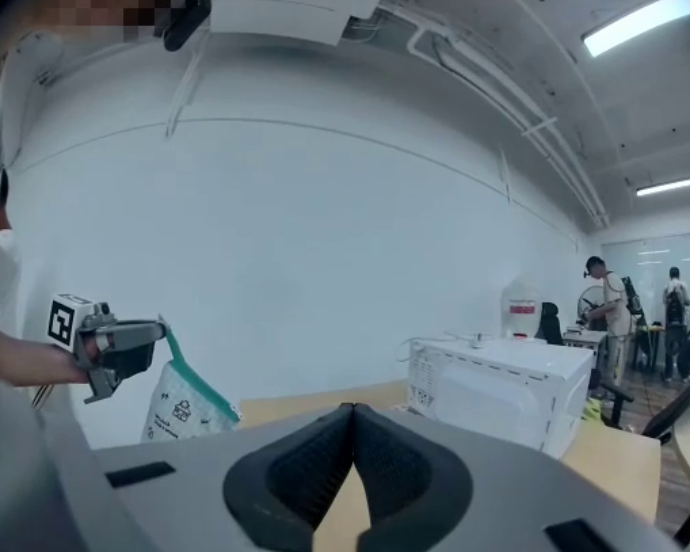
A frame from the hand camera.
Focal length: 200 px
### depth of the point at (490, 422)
around 30.0 centimeters

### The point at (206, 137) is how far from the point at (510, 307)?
around 230.7 centimeters

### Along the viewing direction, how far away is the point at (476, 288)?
around 131.7 centimeters

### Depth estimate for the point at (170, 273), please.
around 79.0 centimeters

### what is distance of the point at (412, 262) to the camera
around 116.6 centimeters

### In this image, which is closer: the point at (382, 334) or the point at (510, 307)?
the point at (382, 334)

